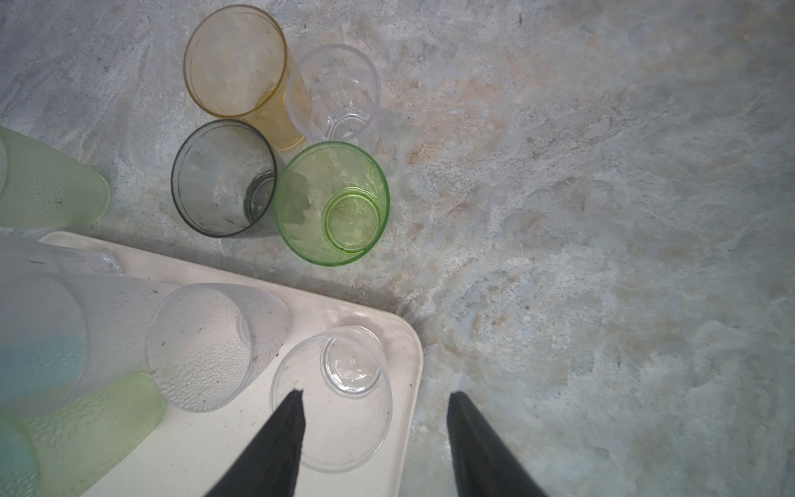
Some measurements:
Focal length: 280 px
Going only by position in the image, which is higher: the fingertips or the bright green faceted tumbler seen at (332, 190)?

the bright green faceted tumbler seen at (332, 190)

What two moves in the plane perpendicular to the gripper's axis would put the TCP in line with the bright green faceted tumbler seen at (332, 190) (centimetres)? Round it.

4 cm to the left; 2 cm up

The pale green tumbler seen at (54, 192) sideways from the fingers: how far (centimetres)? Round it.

26 cm to the left

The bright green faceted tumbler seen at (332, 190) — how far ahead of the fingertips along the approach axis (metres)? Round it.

0.18 m

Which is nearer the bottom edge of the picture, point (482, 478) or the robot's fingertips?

point (482, 478)

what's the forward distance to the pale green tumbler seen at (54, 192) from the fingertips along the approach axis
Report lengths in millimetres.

162 mm

